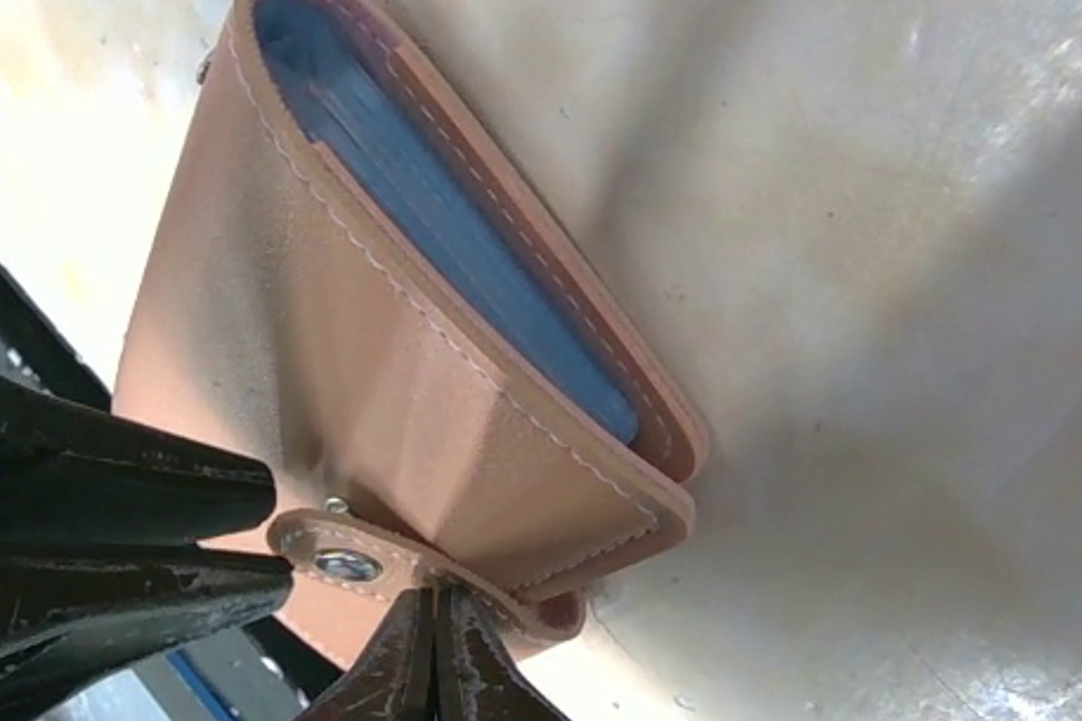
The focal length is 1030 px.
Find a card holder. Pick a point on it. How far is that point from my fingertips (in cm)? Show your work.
Where the fingertips would meet: at (439, 609), depth ~ 14.9 cm
Card holder: at (386, 341), depth ~ 11.7 cm
Forward = object depth - fingertip depth = 11.7 - 14.9 = -3.2 cm
Right of the fingertips ~ -0.5 cm
Down from the fingertips ~ -3.5 cm
Distance = sqrt(forward**2 + right**2 + down**2) = sqrt((-3.2)**2 + (-0.5)**2 + (-3.5)**2) = 4.8 cm
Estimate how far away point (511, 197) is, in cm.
11.2
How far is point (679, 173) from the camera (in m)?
0.099
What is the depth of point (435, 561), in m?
0.136
